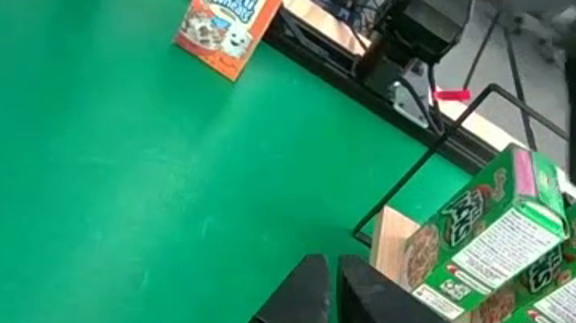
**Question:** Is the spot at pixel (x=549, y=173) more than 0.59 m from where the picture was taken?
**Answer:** Nope

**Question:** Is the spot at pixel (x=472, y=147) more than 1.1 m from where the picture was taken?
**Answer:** Nope

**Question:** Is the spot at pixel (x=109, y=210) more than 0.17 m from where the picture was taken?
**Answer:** Yep

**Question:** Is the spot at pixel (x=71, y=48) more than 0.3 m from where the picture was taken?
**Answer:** Yep

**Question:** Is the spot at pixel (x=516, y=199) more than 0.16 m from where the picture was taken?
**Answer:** Yep

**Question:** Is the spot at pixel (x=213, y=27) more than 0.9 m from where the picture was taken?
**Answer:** Nope

